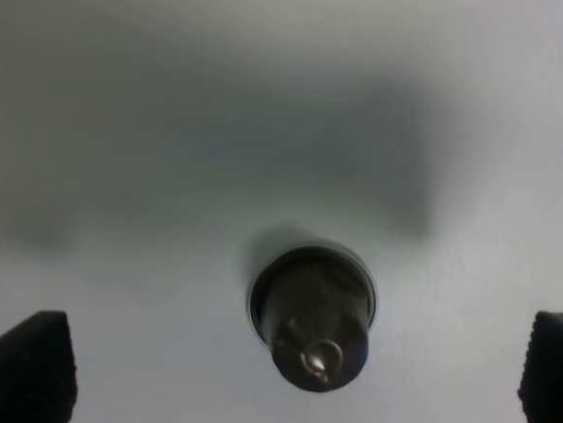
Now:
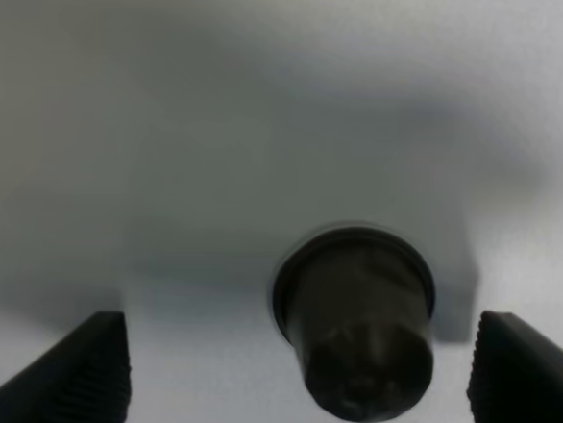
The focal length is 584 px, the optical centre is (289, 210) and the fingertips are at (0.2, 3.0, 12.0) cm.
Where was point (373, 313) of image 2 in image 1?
[324, 305]
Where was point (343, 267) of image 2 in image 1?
[304, 275]
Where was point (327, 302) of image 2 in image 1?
[290, 300]
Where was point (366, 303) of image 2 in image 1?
[320, 300]
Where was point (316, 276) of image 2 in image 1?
[283, 283]
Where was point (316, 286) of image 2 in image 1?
[283, 290]
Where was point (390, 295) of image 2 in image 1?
[338, 296]
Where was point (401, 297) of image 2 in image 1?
[347, 297]
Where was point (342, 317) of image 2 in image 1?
[301, 308]
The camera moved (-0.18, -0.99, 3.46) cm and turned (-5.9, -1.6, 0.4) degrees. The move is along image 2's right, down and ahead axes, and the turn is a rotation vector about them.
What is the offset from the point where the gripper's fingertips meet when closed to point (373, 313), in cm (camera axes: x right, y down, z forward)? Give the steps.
Match in image 1: (324, 305)
Lens distortion: small
With the camera's turn undone = (324, 305) rotated by (5.9, 1.6, -0.4) degrees = (340, 244)
Parallax in y = 244 − 313 = -69 px
Pixels from centre = 244 − 210 = 34 px
Depth = (focal length × move down − pixels from centre × move ahead) ÷ parallax = (584 × (-0.99) − 34 × 3.46) ÷ (-69) = (-578.16 − 117.64) ÷ (-69) = -695.8 ÷ (-69) = 10.1 cm
Right of the camera = (x − centre x) × depth ÷ focal length = (373 − 289) × 10.1 ÷ 584 = 1.5 cm
Down from the camera = (y − centre y) × depth ÷ focal length = (313 − 210) × 10.1 ÷ 584 = 1.8 cm
Offset = (right, down, depth) − fingertips = (1.5, 1.8, 10.1) − (0.2, 3.0, 12.0) = (1.3, -1.2, -1.9) cm
Between the fingers? no
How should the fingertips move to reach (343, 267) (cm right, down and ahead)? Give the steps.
Match in image 1: (304, 275)
Lens distortion: small
With the camera's turn undone = (304, 275) rotated by (5.9, 1.6, -0.4) degrees = (320, 214)
Parallax in y = 214 − 267 = -53 px
Pixels from centre = 214 − 210 = 4 px
Depth = (focal length × move down − pixels from centre × move ahead) ÷ parallax = (584 × (-0.99) − 4 × 3.46) ÷ (-53) = (-578.16 − 13.84) ÷ (-53) = -592 ÷ (-53) = 11.2 cm
Right of the camera = (x − centre x) × depth ÷ focal length = (343 − 289) × 11.2 ÷ 584 = 1.0 cm
Down from the camera = (y − centre y) × depth ÷ focal length = (267 − 210) × 11.2 ÷ 584 = 1.1 cm
Offset = (right, down, depth) − fingertips = (1.0, 1.1, 11.2) − (0.2, 3.0, 12.0) = (0.8, -1.9, -0.8) cm
Between the fingers? no
